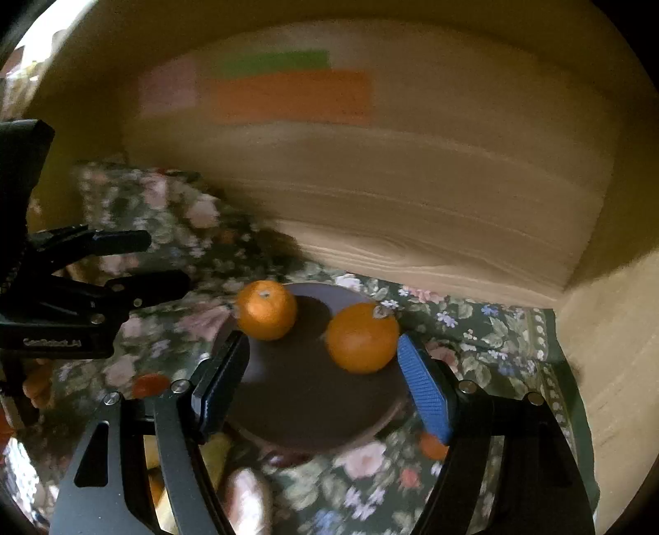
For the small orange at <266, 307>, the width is 57 mm.
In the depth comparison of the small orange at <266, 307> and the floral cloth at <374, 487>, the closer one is the floral cloth.
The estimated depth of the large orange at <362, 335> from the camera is 203 mm.
